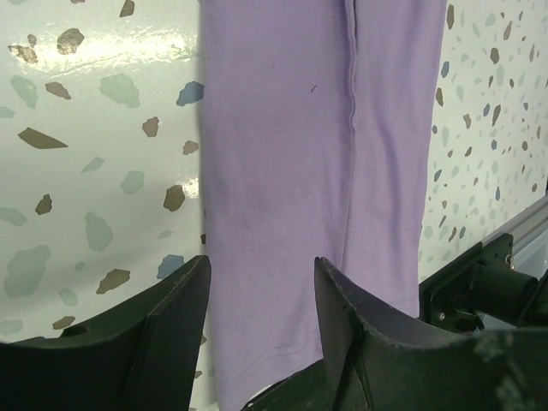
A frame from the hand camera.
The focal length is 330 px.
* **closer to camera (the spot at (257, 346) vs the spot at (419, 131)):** the spot at (257, 346)
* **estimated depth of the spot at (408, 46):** 28.2 centimetres
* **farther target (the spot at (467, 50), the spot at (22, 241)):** the spot at (467, 50)
